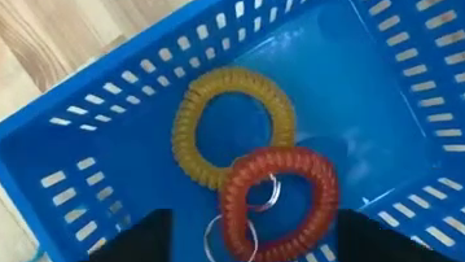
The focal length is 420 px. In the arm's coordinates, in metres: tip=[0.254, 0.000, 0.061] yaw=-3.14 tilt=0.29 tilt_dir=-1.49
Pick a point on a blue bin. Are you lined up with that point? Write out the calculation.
Blue bin: at (362, 17)
Going straight down, the gripper lands at: (245, 192)
Error right in the image ≈ 0.047 m
Error up in the image ≈ 0.070 m
Image right, in the arm's axes = (cos(yaw), sin(yaw)) = (cos(-3.14), sin(-3.14)) = (-1.000, -0.002)
Image up, in the arm's axes = (-sin(yaw), cos(yaw)) = (0.002, -1.000)
Move = error right × image right + error up × image up = 0.047 × (-1.000, -0.002) + 0.070 × (0.002, -1.000) = (-0.047, -0.070) m
New position = tip + move = (0.254, 0.000) + (-0.047, -0.070) = (0.207, -0.070) m
Distance to move = √((-0.047)² + (-0.070)²) = 0.084 m
Lined up (within 0.02 m)? 0.084 ≥ 0.02, so no
